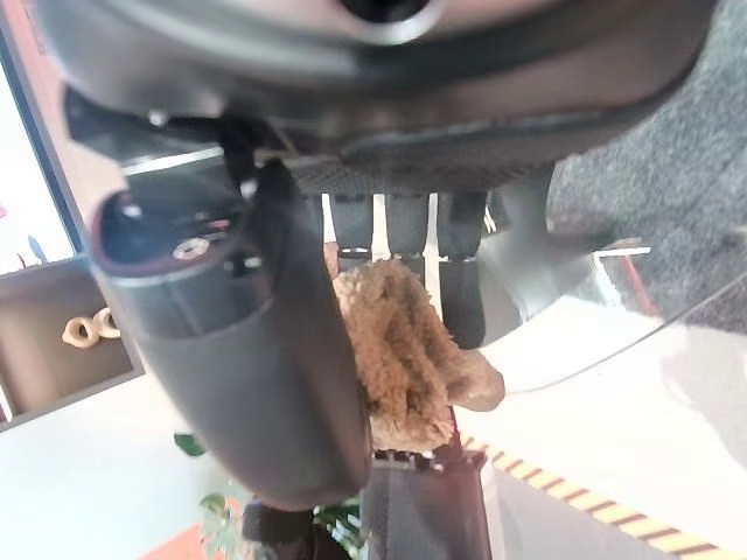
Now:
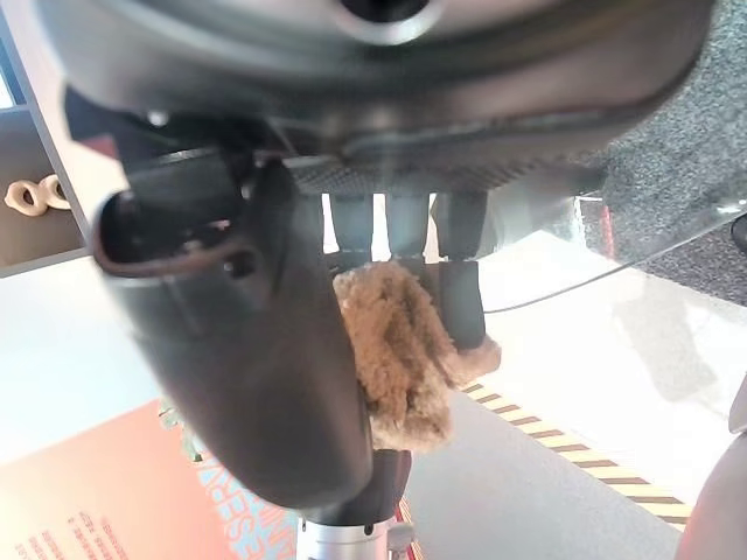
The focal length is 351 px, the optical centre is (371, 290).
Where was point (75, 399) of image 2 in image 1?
[119, 530]
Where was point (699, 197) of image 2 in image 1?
[715, 244]
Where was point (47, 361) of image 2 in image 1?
[94, 490]
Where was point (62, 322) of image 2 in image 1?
[109, 448]
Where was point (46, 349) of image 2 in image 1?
[93, 478]
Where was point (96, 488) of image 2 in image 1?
out of view
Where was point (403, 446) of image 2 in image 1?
on the gripper
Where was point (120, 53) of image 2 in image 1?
on the gripper
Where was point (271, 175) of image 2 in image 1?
on the gripper
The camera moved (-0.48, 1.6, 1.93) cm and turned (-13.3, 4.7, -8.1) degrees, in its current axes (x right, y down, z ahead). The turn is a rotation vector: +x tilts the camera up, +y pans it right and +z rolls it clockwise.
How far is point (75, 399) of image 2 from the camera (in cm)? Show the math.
In image 1: (119, 530)
Lens distortion: small
Corrected for the turn = (119, 530) rotated by (13.3, -4.7, 8.1) degrees = (79, 400)
Disparity in x = 79 - 75 = 4 px, too small to triangulate
Depth ≈ 143.2 cm
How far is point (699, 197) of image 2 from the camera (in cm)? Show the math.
In image 1: (715, 244)
Lens distortion: small
Corrected for the turn = (715, 244) rotated by (13.3, -4.7, 8.1) degrees = (683, 211)
Disparity in x = 683 - 699 = -16 px
Pixels from centre = 683 - 371 = 312 px
Depth = (focal length · move right - pixels from centre · move ahead) / disparity = (351 · (-0.48) - 312 · 1.93) / (-16) = (-168.48 - 602.16) / (-16) = -770.64 / (-16) = 48.2 cm
